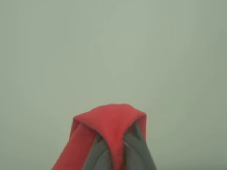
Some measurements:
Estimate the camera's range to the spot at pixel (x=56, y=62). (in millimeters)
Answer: 616
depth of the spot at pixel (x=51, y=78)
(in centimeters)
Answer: 62.2
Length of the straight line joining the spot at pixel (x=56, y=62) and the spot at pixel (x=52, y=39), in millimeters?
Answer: 75
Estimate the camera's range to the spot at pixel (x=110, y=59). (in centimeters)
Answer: 65.2
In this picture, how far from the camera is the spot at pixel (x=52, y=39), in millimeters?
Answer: 599
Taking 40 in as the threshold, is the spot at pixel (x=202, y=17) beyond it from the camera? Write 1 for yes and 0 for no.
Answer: 0
